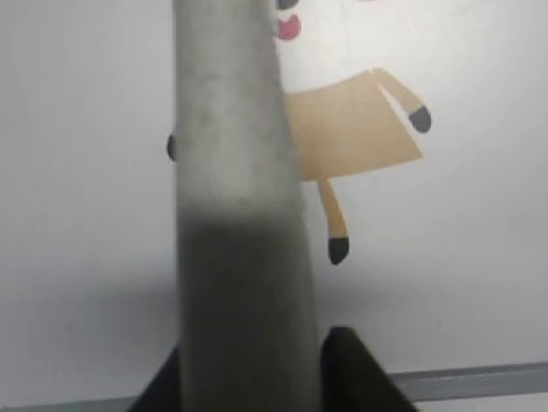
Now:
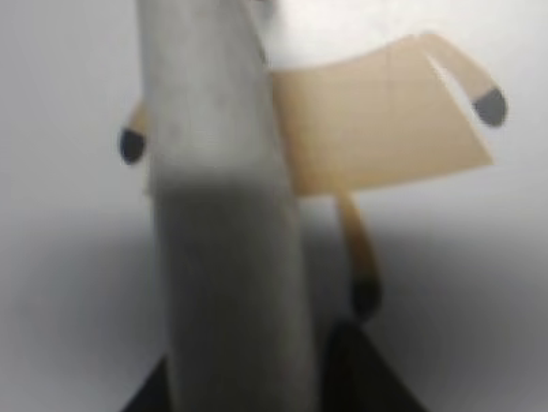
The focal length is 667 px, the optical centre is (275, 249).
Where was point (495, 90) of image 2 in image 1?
[423, 108]
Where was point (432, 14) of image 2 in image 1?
[381, 57]
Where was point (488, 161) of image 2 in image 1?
[420, 155]
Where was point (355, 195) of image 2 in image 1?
[331, 180]
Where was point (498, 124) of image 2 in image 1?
[426, 130]
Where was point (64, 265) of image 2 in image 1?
[123, 230]
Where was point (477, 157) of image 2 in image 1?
[413, 153]
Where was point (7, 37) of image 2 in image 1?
[86, 69]
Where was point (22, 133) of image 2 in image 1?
[95, 136]
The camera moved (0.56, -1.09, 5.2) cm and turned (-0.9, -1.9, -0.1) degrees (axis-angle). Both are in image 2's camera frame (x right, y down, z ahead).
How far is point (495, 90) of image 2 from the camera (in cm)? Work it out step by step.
Match in image 1: (423, 108)
Lens distortion: small
Corrected for the turn = (423, 108) rotated by (0.9, 1.9, 0.1) degrees = (447, 96)
Parallax in x = 447 - 495 = -48 px
Pixels from centre = 447 - 275 = 172 px
Depth = (focal length * move right - pixels from centre * move ahead) / parallax = (667 * 0.56 - 172 * 5.2) / (-48) = (373.52 - 894.4) / (-48) = -520.88 / (-48) = 10.9 cm
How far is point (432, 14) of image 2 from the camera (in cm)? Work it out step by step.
Match in image 1: (381, 57)
Lens distortion: small
Corrected for the turn = (381, 57) rotated by (0.9, 1.9, 0.1) degrees = (405, 45)
Parallax in y = 45 - 14 = 31 px
Pixels from centre = 45 - 249 = -204 px
Depth = (focal length * move down - pixels from centre * move ahead) / parallax = (667 * (-1.09) - (-204) * 5.2) / 31 = (-727.03 - (-1060.8)) / 31 = 333.77 / 31 = 10.8 cm
